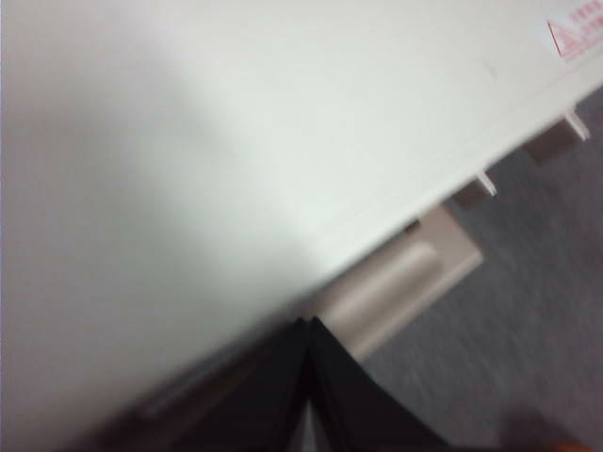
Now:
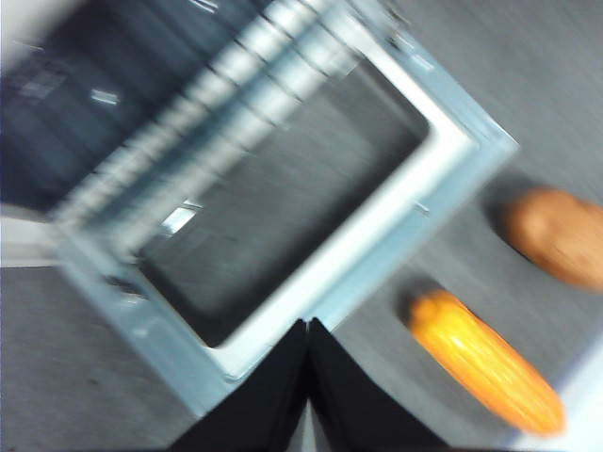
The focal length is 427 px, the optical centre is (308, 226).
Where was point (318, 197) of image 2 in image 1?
hidden
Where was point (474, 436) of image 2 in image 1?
out of view
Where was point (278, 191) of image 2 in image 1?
hidden
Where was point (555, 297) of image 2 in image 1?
out of view
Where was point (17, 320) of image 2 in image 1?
out of view
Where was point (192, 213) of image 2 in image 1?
hidden
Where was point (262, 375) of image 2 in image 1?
on the gripper
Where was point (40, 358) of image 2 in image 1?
out of view
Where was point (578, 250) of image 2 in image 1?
out of view
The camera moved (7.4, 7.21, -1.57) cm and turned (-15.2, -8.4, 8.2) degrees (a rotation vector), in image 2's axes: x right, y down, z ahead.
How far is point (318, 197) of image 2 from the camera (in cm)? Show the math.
Match in image 1: hidden, so can't triangulate
Estimated depth ≈ 34.1 cm
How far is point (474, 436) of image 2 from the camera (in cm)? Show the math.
Match in image 1: out of view, so can't triangulate
Estimated depth ≈ 33.1 cm
